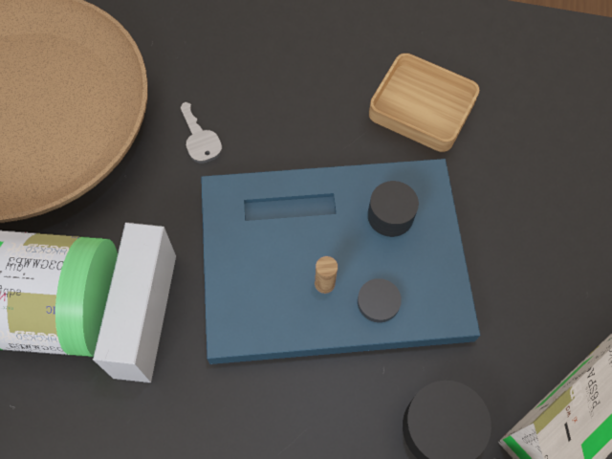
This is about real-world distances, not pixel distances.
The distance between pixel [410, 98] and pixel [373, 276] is 15 cm.
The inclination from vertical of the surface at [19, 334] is 29 degrees.
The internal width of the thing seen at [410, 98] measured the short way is 5 cm.
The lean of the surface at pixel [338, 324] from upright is 90 degrees.
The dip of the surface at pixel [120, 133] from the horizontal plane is 28 degrees.
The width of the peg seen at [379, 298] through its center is 3 cm.
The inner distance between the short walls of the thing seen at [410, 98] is 6 cm.
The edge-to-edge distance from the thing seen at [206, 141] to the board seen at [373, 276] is 2 cm.
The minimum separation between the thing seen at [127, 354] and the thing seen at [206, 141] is 7 cm.
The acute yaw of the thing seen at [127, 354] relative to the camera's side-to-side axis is 84 degrees.
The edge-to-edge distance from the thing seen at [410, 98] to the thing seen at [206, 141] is 11 cm.
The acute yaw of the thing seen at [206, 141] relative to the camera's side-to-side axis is 66 degrees.
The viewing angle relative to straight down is 25 degrees.
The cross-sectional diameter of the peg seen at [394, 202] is 3 cm.
